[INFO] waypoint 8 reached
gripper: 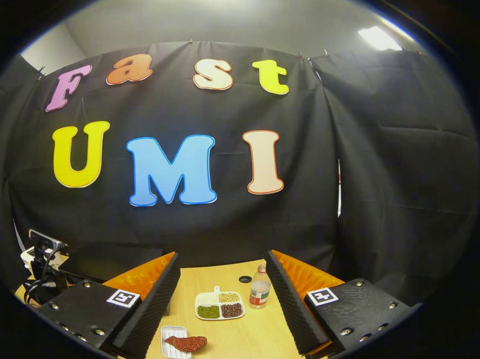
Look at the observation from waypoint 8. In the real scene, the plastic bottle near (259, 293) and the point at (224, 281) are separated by 0.227m, point to point.
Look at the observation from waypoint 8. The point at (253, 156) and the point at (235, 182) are 0.136m apart.
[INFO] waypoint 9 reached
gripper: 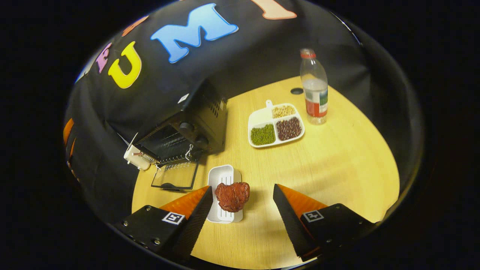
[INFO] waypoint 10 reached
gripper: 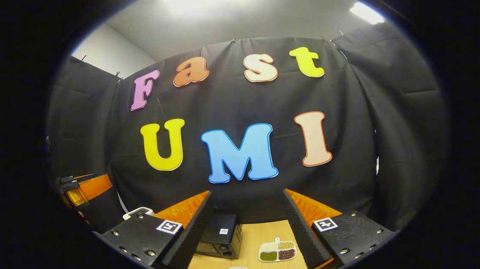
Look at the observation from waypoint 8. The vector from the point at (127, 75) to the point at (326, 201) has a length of 1.144m.
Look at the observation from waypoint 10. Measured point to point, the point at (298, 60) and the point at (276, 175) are 0.725m apart.
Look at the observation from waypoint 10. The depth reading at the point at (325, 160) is 0.556m.
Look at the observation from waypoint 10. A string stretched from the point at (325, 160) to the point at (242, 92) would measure 0.560m.
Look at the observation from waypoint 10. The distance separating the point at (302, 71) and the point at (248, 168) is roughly 0.645m.
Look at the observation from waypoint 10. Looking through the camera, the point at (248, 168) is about 0.610m away.
